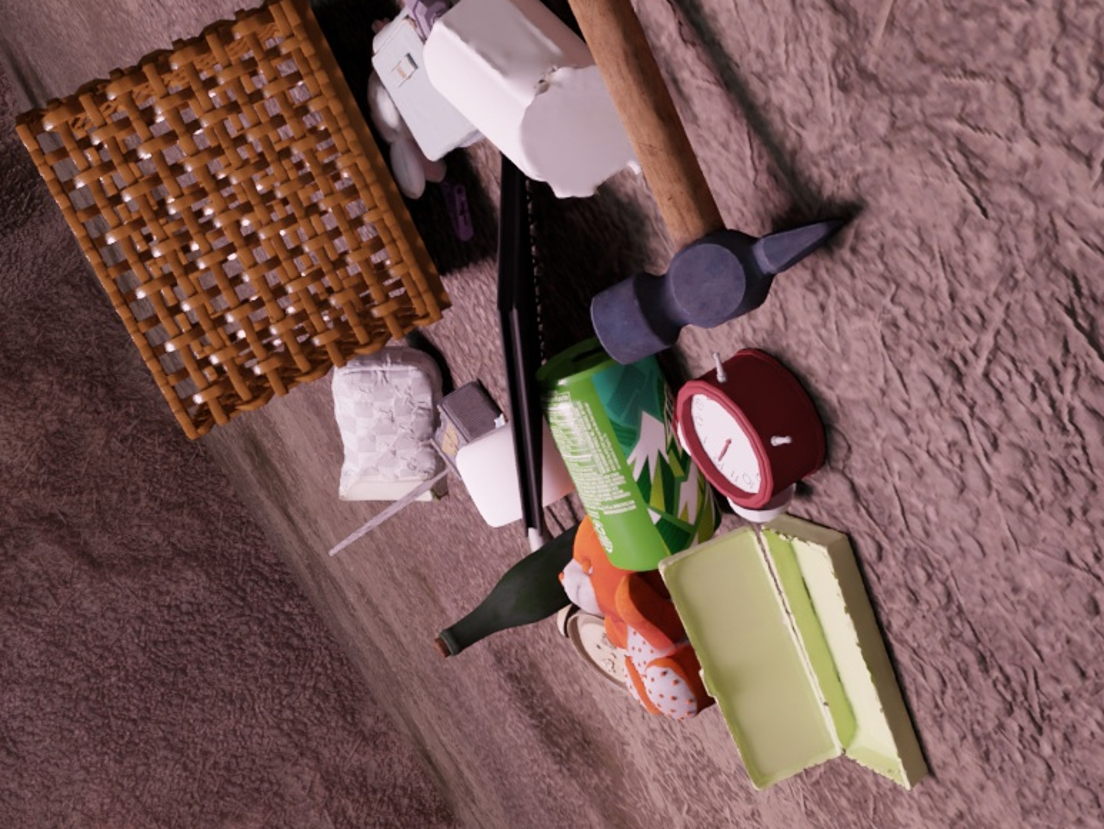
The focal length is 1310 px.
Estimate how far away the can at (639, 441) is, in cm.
86.7
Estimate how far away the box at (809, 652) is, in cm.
83.5
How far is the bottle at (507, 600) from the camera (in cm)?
108.4
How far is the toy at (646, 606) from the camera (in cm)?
97.8
